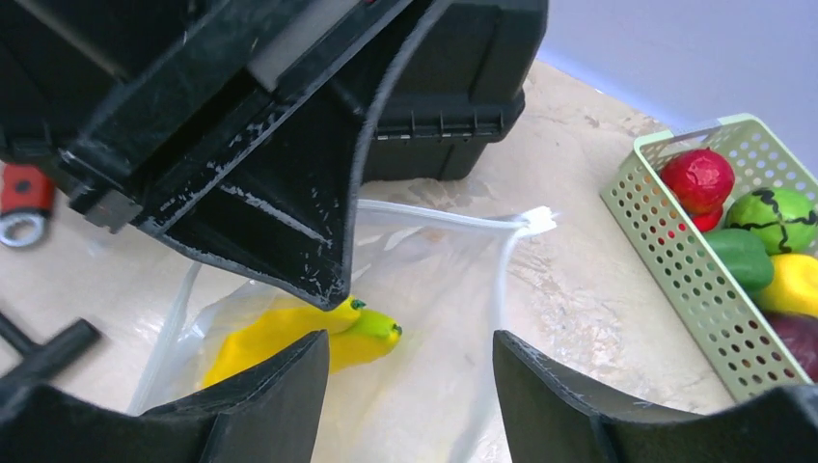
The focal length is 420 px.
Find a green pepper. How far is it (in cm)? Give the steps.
Location: (737, 245)
Edges: (725, 229), (767, 285)
Apparent size = sqrt((767 - 725)**2 + (285 - 229)**2) = 70 px
True size ~ 6.5 cm
Depth = focal length * true size / apparent size = 420 * 6.5 / 70 = 39.0 cm
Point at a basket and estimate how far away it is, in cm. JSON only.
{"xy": [753, 364], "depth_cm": 37.5}
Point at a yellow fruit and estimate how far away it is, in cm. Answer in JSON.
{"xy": [788, 296], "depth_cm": 42.2}
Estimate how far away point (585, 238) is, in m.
0.466
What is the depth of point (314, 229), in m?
0.142
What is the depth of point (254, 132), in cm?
10.1
